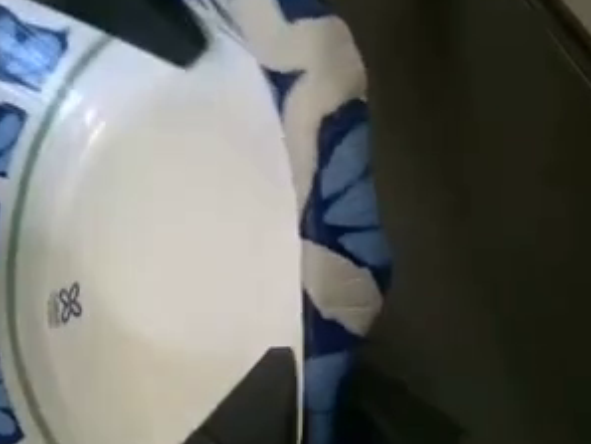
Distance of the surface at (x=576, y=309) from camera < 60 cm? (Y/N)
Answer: Y.
